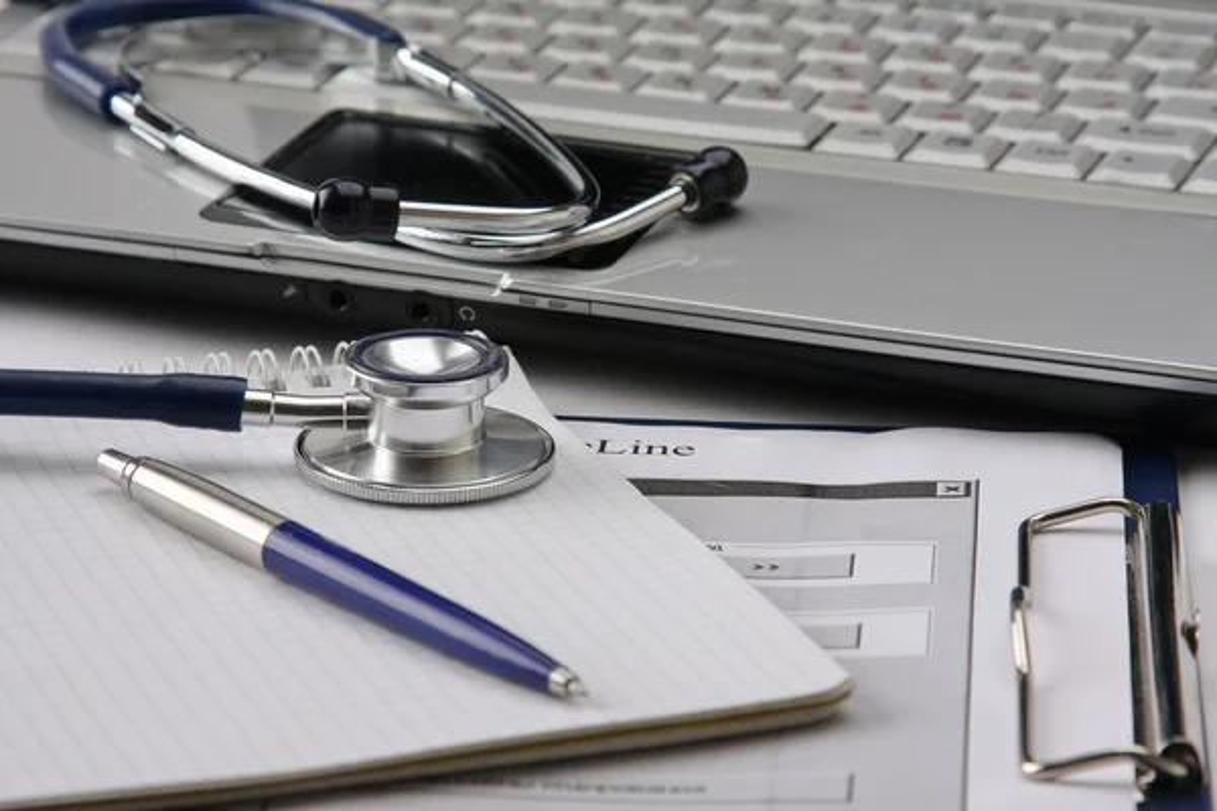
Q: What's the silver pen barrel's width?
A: Around 0.4 inches.
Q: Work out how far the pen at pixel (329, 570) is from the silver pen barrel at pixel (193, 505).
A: Around 1.8 inches.
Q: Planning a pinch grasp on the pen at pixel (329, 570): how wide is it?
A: Around 0.4 inches.
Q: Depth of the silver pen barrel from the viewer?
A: Around 25.1 inches.
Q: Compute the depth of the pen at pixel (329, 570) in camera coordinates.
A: Around 24.0 inches.
